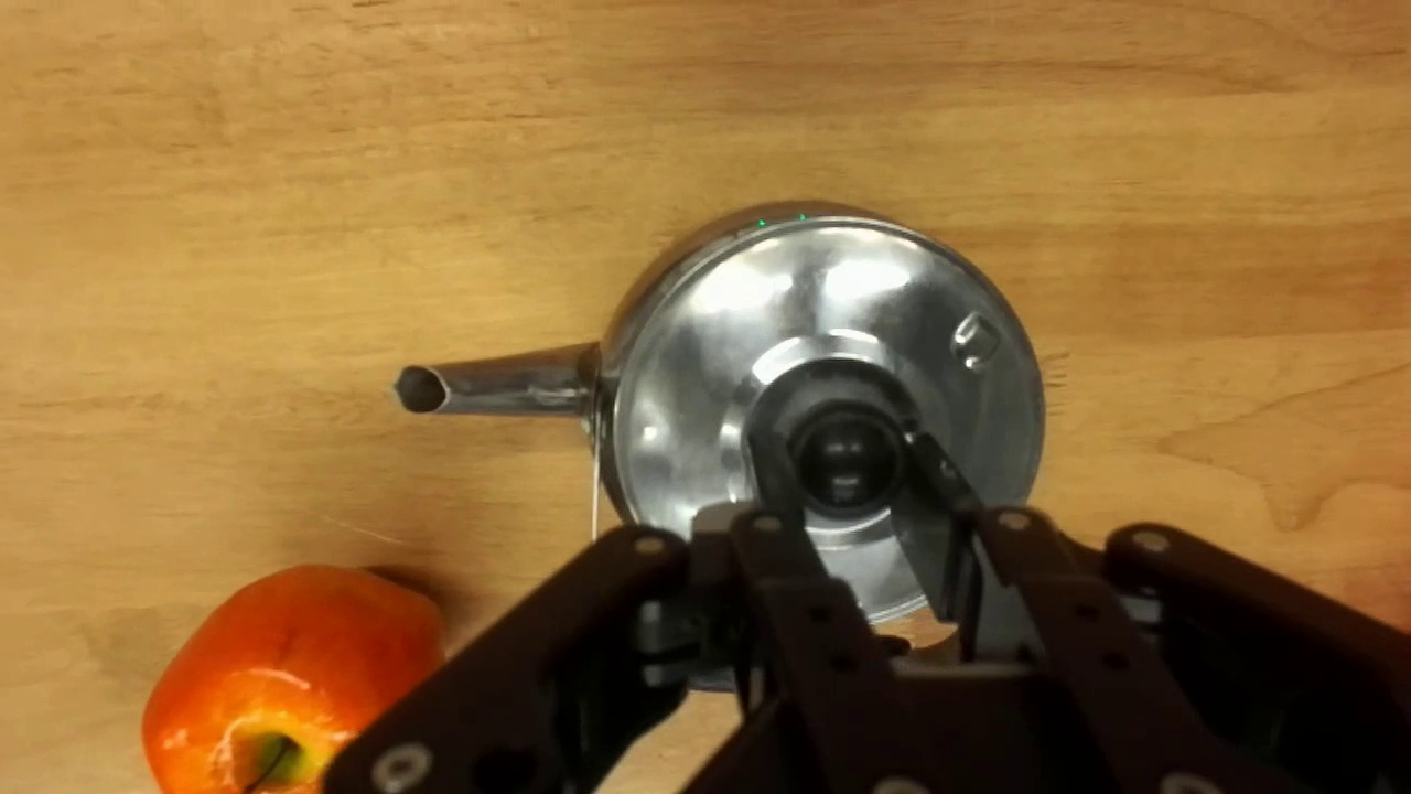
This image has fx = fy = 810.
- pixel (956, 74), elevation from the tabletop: 0.000 m.
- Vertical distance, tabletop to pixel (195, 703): 0.080 m.
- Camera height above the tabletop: 0.263 m.
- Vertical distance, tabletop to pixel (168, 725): 0.080 m.
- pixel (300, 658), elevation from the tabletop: 0.075 m.
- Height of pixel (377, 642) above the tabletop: 0.061 m.
